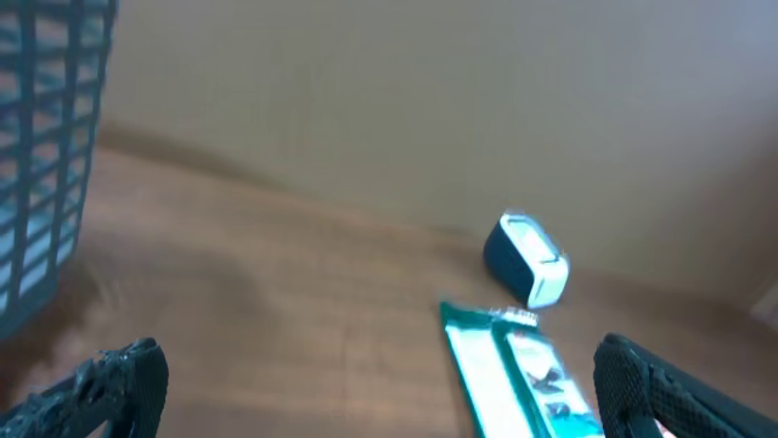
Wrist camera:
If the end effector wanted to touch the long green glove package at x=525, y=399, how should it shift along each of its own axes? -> right: 5.0in; down: 9.5in; forward: 7.3in
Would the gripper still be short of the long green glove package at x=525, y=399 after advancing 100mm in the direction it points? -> yes
